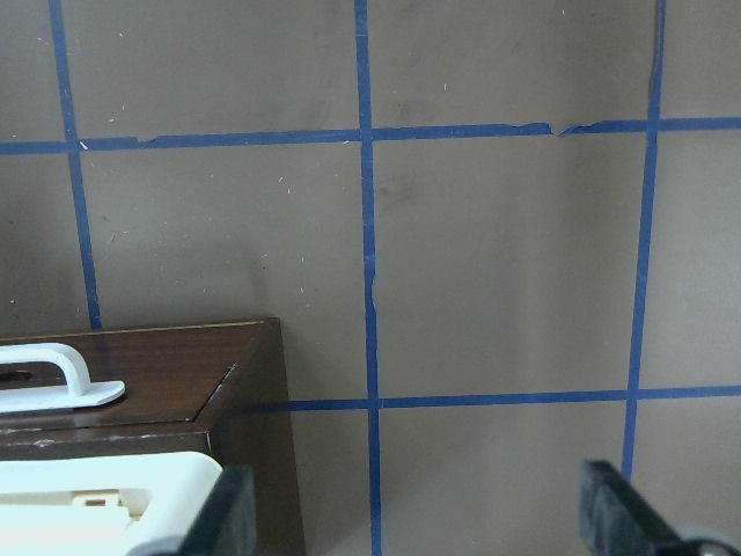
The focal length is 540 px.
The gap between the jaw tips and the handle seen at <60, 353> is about 28 centimetres.
